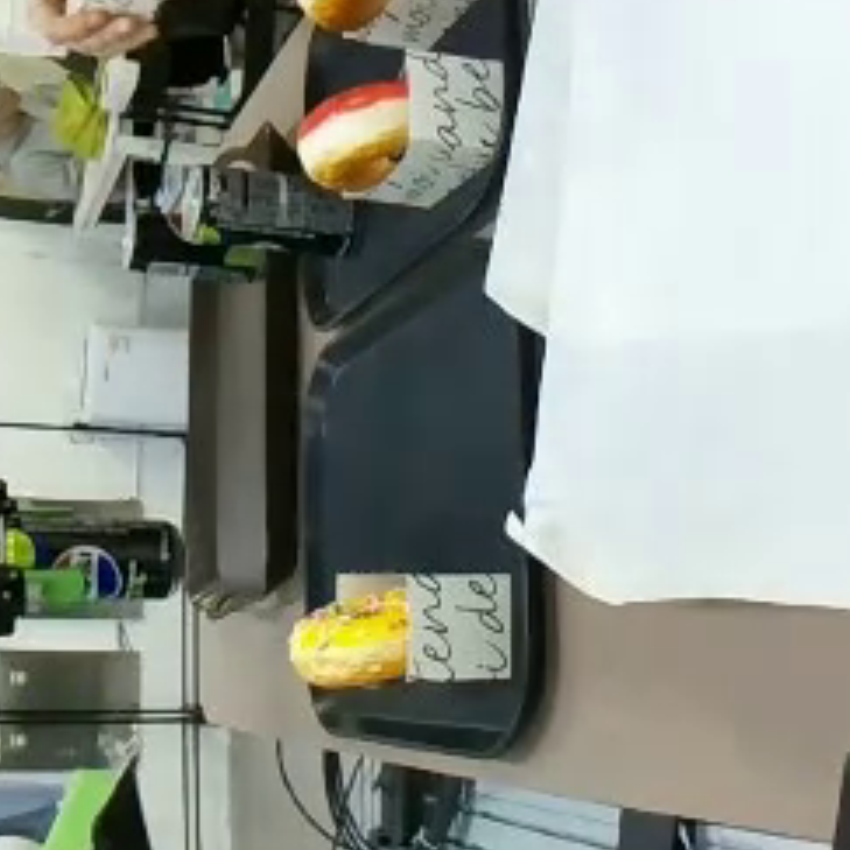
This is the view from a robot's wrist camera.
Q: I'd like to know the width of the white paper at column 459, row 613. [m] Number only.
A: 0.046
